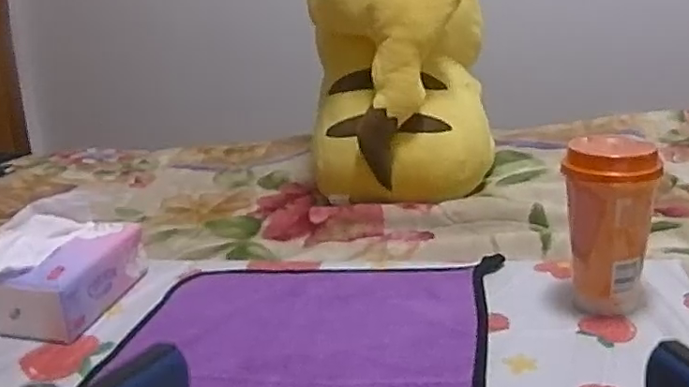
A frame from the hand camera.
Can you estimate how long the orange cup at x=607, y=232 is? (Unit: metres) Answer in a sentence. Answer: The length of the orange cup at x=607, y=232 is about 0.144m.
Looking at the orange cup at x=607, y=232, how wide is it? (Unit: metres) Answer in a sentence. Answer: A gripper closing on the orange cup at x=607, y=232 needs an opening of about 0.065m.
